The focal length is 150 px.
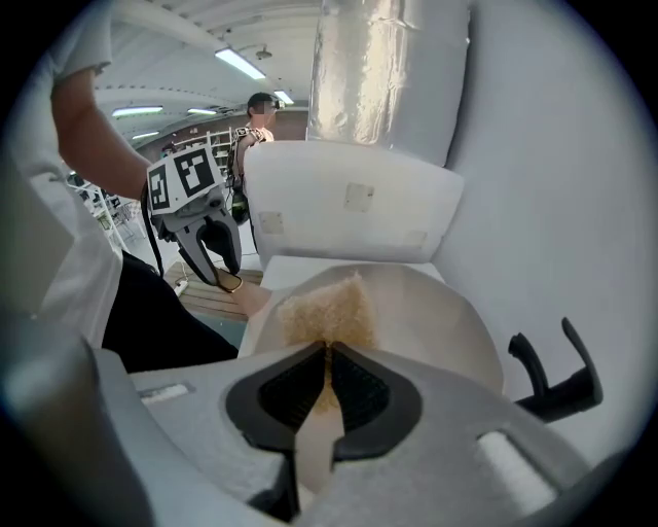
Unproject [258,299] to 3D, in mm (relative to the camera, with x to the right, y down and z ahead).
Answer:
(-115, 56, 231)

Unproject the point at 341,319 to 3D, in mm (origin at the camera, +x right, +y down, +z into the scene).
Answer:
(9, 43, 117)

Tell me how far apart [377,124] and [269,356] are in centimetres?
45.2

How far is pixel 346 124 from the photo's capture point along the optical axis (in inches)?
11.24

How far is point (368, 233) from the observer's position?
14.85 inches

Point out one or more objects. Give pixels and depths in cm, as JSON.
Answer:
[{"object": "thin yellow sponge", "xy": [327, 310], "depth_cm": 11.9}]

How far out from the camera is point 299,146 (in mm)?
263

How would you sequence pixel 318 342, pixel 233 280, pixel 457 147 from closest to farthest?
pixel 318 342 → pixel 233 280 → pixel 457 147

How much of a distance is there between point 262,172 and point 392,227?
326mm

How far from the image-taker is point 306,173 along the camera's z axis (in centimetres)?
29.4

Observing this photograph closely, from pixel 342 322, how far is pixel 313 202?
288 millimetres

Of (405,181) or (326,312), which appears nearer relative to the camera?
(326,312)

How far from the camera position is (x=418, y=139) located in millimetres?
291

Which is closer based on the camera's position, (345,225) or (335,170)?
(335,170)

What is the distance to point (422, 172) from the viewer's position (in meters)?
0.283

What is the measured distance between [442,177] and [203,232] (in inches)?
18.93

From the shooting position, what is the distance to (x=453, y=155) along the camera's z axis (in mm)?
298

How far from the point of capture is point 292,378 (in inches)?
2.60
